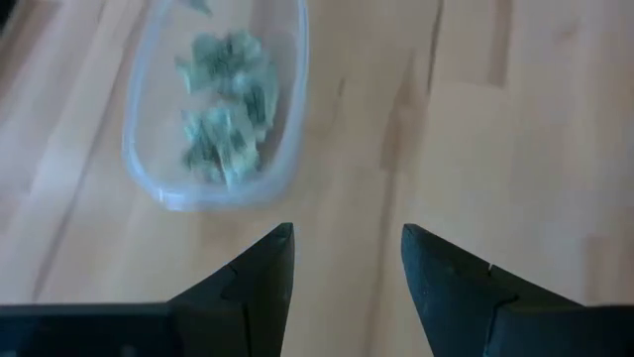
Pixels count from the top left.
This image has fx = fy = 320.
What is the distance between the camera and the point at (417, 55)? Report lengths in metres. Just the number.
0.207
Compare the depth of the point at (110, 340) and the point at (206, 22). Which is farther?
point at (206, 22)
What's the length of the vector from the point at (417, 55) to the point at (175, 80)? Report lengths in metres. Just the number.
0.170
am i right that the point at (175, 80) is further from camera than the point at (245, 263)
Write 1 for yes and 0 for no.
1
